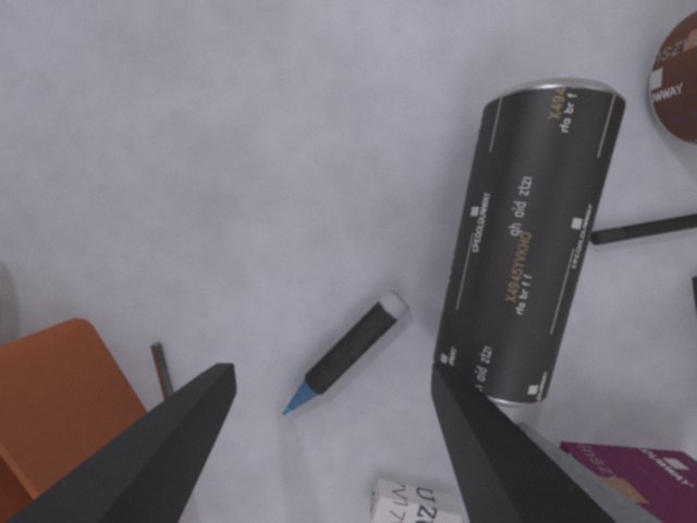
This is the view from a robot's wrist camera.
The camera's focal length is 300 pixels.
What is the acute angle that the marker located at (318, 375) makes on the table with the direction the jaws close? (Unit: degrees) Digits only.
46
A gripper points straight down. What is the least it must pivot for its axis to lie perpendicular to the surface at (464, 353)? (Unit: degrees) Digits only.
52
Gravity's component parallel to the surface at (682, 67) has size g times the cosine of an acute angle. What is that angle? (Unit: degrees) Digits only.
0
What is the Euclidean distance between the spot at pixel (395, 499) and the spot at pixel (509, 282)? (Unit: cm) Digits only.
15.2
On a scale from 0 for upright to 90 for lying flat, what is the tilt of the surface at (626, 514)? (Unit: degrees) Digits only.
24
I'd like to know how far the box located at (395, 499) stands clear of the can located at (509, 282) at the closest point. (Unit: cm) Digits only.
9.2
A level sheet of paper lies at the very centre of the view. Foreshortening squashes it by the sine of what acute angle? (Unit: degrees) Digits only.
81
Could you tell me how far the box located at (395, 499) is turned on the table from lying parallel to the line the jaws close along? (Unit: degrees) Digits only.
15
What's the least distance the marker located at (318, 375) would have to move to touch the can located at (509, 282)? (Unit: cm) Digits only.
1.7
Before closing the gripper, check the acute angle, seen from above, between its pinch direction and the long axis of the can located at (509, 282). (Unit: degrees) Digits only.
81
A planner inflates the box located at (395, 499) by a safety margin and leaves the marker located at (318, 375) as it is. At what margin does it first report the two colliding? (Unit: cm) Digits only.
7.2
